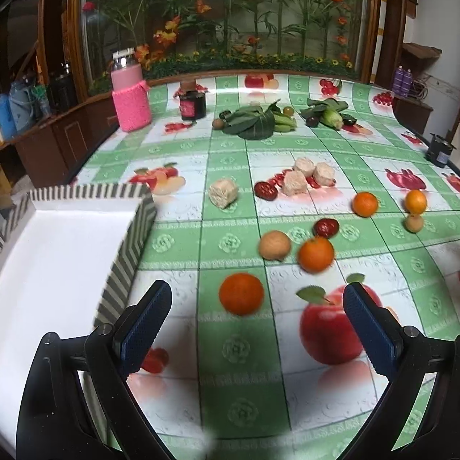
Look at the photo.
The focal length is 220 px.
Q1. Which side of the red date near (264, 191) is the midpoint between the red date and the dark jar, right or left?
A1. left

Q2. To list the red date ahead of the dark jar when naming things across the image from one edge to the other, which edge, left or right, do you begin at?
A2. right

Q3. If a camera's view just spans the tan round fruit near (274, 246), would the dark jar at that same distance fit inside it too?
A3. no

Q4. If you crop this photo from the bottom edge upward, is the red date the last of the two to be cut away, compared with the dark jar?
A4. no

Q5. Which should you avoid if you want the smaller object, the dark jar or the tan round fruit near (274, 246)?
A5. the dark jar

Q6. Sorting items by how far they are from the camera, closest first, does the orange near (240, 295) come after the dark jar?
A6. no

